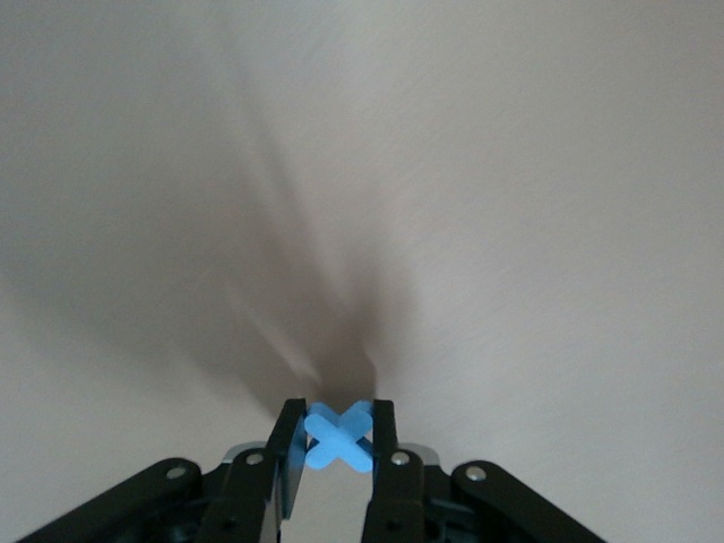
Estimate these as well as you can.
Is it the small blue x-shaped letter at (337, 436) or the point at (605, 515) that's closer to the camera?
The small blue x-shaped letter at (337, 436)

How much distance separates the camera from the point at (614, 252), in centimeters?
About 16.0 cm

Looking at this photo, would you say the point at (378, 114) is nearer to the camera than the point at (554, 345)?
Yes

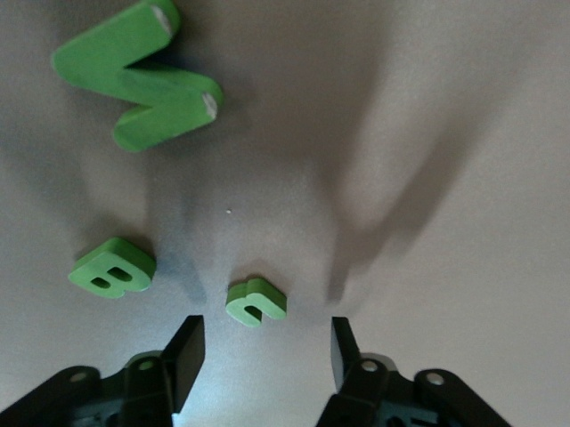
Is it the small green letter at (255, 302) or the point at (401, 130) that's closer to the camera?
The point at (401, 130)

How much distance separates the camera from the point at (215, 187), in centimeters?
About 11.5 cm

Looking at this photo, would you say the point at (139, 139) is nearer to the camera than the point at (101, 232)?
Yes

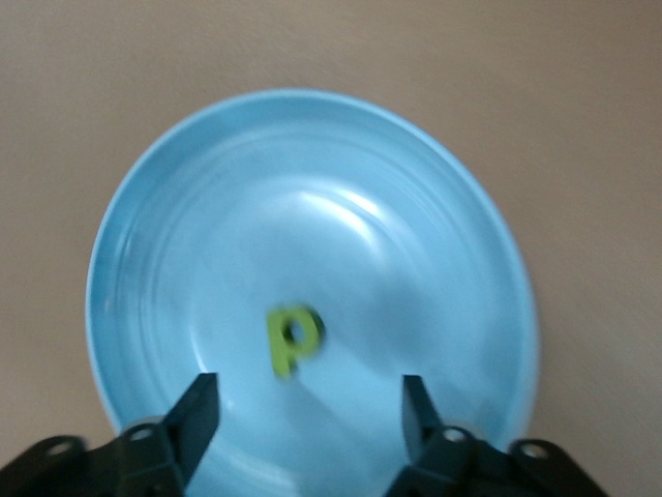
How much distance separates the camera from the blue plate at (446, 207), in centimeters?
About 16.0 cm

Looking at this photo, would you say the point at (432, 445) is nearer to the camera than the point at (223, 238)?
Yes

